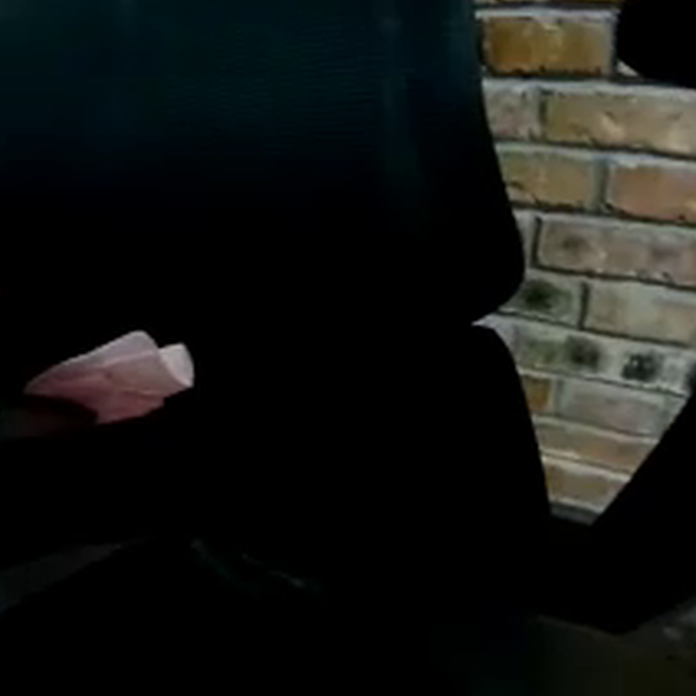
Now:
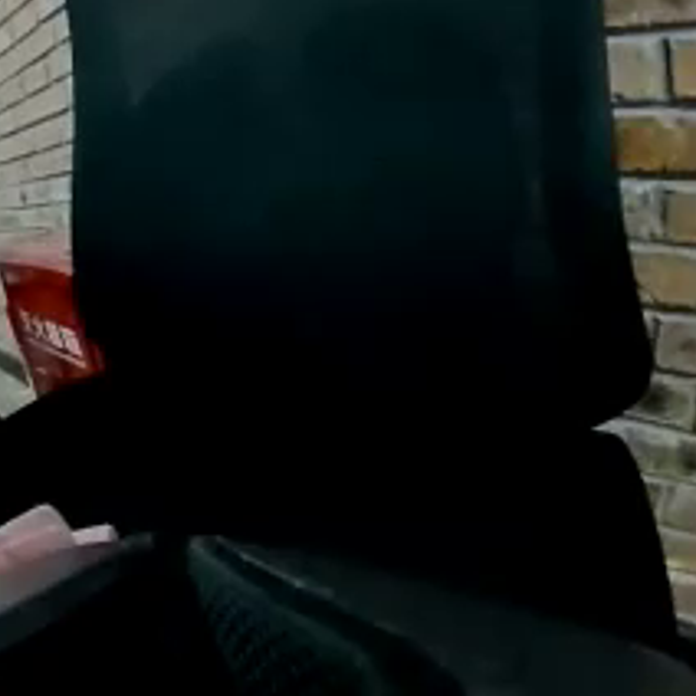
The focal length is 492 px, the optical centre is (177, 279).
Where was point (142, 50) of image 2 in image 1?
out of view
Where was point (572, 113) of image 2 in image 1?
[440, 8]
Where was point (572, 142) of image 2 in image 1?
[438, 37]
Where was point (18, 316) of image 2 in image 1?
out of view
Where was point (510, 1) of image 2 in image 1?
out of view
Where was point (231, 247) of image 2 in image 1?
[101, 162]
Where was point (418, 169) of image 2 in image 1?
[283, 70]
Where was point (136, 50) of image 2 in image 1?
out of view
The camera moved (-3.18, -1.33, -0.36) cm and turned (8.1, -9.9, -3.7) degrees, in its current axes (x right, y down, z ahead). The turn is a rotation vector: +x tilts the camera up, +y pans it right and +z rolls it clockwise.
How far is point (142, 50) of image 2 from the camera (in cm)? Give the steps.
In image 1: out of view, so can't triangulate
Estimated depth ≈ 44.5 cm
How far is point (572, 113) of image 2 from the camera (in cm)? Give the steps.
In image 1: (440, 8)
Lens distortion: too large to triangulate
Estimated depth ≈ 23.8 cm
